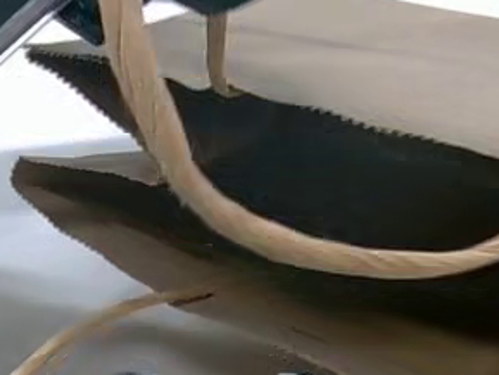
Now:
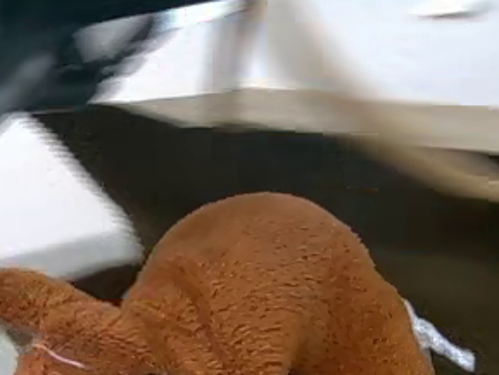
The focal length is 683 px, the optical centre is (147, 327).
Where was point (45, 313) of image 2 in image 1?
moved
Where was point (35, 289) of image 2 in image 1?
moved
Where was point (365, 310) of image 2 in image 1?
moved
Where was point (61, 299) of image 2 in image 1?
moved
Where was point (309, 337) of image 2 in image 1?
moved
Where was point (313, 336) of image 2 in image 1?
moved
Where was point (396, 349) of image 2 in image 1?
moved
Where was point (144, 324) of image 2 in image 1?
moved
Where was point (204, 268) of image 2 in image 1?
moved
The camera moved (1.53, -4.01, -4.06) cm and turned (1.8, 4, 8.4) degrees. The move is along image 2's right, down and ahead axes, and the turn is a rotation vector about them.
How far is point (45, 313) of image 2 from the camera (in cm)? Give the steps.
Same point in image 1: it moved, so can't triangulate
Depth ≈ 10.5 cm
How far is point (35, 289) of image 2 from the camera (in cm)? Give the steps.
Same point in image 1: it moved, so can't triangulate
Depth ≈ 11.1 cm
